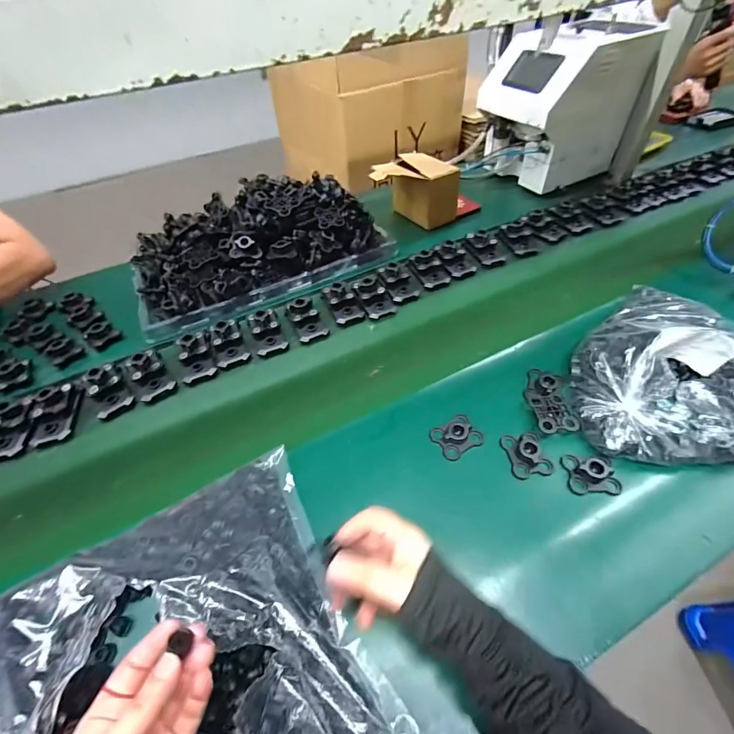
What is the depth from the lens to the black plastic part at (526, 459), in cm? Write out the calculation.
Edges: (525, 432), (544, 476)
Actual span across the view ≈ 6.1 cm
Apparent span = sqrt((544 - 525)^2 + (476 - 432)^2) = 48 px
Focal length ≈ 370 px
Depth = focal length * actual span / apparent span = 370 * 6.1 / 48 = 47.0 cm
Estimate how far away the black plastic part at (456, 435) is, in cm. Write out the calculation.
Edges: (443, 456), (480, 432)
Actual span across the view ≈ 6.0 cm
Apparent span = sqrt((480 - 443)^2 + (456 - 432)^2) = 44 px
Depth = focal length * actual span / apparent span = 370 * 6.0 / 44 = 50.5 cm
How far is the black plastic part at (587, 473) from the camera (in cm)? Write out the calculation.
Edges: (566, 483), (621, 483)
Actual span across the view ≈ 6.7 cm
Apparent span = 621 - 566 = 55 px
Depth = focal length * actual span / apparent span = 370 * 6.7 / 55 = 45.1 cm
